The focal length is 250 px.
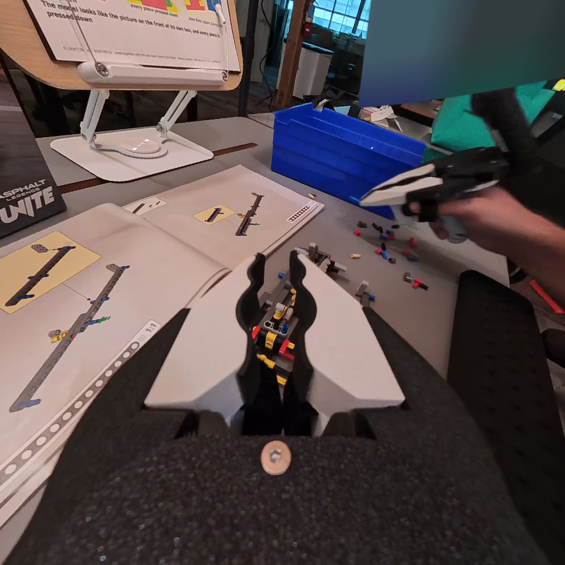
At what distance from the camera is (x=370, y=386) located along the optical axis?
0.222ft

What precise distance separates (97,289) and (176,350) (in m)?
0.205

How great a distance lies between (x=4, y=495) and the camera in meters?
0.132

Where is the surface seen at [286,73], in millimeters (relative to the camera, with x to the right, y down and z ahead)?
(58, -3147, 3792)

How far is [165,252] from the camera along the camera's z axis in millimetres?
262

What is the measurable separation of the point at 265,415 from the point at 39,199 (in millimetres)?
328

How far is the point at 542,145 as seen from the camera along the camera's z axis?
3.371ft

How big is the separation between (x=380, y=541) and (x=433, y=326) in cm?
31.4

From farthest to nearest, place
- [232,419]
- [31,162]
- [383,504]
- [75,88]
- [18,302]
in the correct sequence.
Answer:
1. [75,88]
2. [31,162]
3. [18,302]
4. [232,419]
5. [383,504]

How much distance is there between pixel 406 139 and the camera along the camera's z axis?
557mm

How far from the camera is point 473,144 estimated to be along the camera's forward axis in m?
1.044

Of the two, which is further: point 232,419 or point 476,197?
point 476,197

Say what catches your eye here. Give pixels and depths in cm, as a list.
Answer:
- half-built lego assembly (277, 333): 21.6 cm
- blue bin (336, 153): 44.4 cm
- bench (400, 309): 31.1 cm
- open instruction booklet (138, 277): 23.9 cm

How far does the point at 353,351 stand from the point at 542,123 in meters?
6.571

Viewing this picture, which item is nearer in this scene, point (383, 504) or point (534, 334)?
point (383, 504)

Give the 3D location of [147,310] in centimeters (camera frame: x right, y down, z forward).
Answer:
(-11.9, 2.5, 21.6)

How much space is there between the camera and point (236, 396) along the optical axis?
6.8cm

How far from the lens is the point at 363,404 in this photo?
63mm
